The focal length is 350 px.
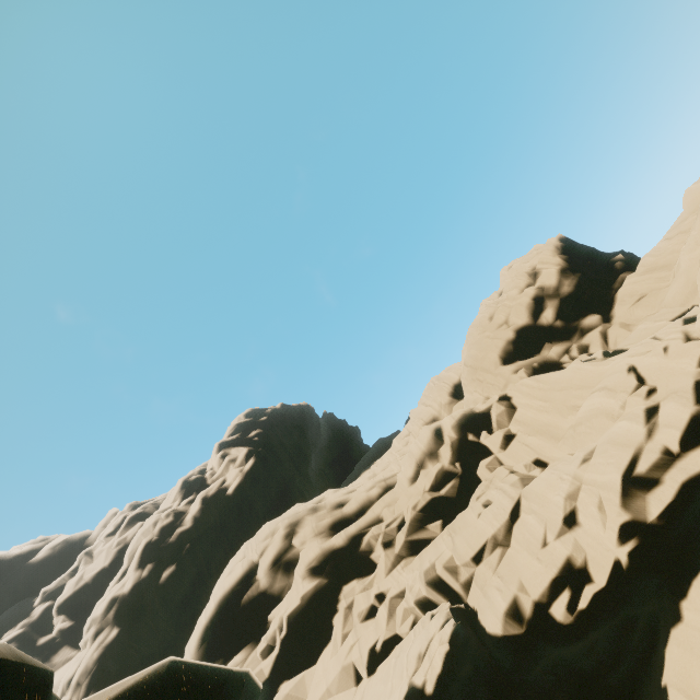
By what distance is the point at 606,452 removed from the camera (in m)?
11.1

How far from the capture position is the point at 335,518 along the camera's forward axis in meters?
24.1

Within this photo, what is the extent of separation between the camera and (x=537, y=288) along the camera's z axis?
25688 mm

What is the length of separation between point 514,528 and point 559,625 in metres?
3.15

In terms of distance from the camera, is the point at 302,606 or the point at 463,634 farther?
the point at 302,606

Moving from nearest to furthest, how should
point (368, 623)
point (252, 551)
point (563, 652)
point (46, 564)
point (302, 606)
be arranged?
1. point (563, 652)
2. point (368, 623)
3. point (302, 606)
4. point (252, 551)
5. point (46, 564)

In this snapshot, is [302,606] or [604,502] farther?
[302,606]

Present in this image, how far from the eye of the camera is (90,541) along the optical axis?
2712 inches

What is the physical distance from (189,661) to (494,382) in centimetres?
2200

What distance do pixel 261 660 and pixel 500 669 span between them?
15446 mm

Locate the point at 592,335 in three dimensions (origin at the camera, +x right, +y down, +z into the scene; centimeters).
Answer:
(1451, -88, 2097)

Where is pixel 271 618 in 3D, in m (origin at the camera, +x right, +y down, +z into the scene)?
(-4.93, 16.93, 22.06)

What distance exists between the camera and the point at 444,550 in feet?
51.5

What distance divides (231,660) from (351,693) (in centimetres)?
1066

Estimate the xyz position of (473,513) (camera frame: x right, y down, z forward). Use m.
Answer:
(5.50, 7.31, 15.66)

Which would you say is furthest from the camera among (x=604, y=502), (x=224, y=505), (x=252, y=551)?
(x=224, y=505)

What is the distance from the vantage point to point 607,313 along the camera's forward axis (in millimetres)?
22016

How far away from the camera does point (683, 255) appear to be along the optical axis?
1591 centimetres

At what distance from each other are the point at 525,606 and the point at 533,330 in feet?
57.0

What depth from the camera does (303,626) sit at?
66.5 ft

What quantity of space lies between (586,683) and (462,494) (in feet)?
27.3

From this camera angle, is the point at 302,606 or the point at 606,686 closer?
the point at 606,686

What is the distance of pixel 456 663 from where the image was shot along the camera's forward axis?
1105 centimetres
